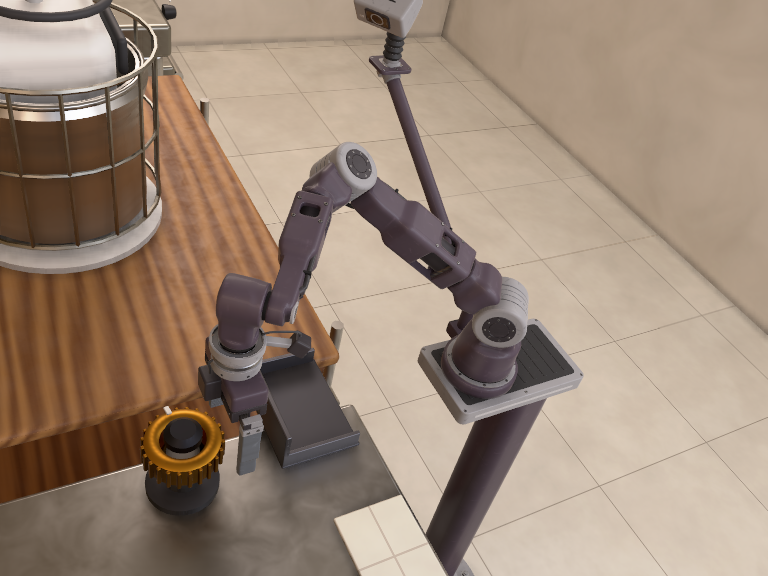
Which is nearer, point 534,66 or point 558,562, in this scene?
point 558,562

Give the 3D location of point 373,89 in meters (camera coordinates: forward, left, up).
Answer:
(4.020, 0.058, 1.088)

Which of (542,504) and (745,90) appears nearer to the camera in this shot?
(542,504)

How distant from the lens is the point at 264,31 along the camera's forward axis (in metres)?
4.14

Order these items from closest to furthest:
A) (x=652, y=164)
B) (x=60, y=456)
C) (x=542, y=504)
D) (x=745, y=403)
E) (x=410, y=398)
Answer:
(x=60, y=456) < (x=542, y=504) < (x=410, y=398) < (x=745, y=403) < (x=652, y=164)

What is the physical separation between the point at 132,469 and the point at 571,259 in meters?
2.44

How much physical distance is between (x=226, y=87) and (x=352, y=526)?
3064 millimetres

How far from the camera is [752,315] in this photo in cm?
311.1

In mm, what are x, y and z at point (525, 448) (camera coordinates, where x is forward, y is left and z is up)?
(2389, -461, -523)

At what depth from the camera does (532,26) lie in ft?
13.03

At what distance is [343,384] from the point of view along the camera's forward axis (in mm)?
2444

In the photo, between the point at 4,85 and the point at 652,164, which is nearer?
the point at 4,85

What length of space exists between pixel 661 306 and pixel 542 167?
1023mm

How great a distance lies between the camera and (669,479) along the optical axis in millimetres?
2405

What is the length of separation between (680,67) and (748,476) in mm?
1754

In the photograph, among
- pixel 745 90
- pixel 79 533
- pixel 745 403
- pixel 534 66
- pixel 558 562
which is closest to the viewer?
pixel 79 533

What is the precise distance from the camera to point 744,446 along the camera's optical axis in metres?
2.58

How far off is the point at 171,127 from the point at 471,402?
1.11 m

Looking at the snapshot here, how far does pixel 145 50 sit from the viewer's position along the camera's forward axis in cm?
211.7

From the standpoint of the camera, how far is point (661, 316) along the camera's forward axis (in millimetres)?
3026

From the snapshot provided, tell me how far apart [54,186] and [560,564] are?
65.61 inches

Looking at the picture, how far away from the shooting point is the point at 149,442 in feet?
3.38

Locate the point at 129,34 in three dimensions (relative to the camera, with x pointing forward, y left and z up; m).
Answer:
(2.065, 0.716, 0.714)
